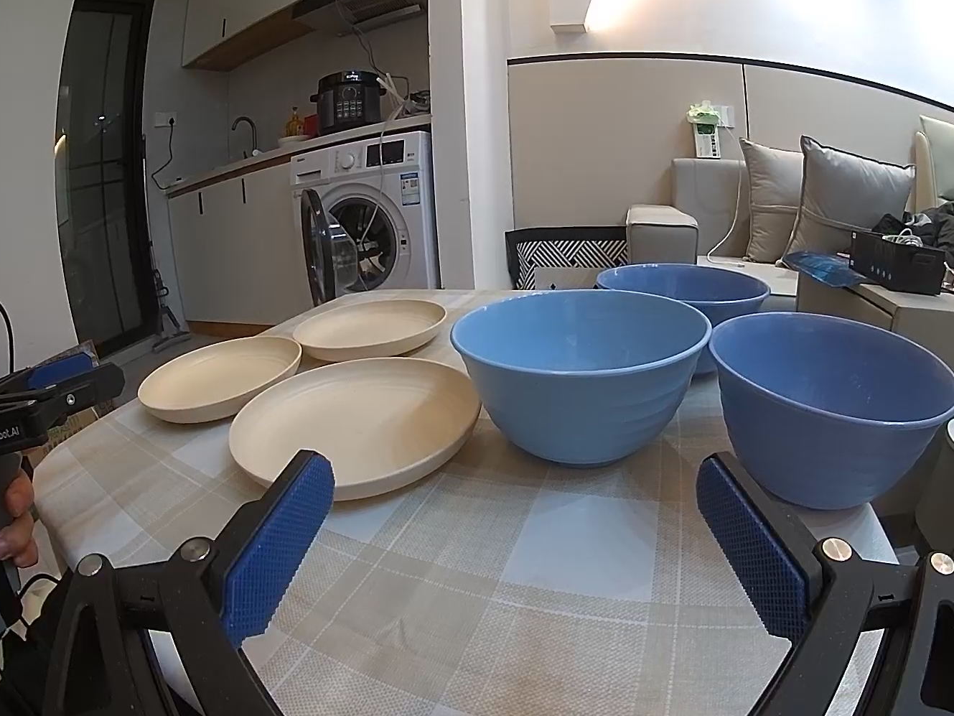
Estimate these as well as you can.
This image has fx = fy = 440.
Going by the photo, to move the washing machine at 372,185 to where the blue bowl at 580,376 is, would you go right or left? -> Right.
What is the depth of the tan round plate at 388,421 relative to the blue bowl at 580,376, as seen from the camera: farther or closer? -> Farther.
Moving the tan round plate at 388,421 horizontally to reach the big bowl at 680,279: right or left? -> Right.
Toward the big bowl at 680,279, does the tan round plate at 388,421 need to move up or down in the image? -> Up.
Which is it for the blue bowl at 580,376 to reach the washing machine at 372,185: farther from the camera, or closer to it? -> Farther.
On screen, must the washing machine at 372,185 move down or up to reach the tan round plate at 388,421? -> Down.
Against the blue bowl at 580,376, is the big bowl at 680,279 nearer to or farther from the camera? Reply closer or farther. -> Farther.
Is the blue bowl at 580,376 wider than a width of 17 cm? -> Nope.
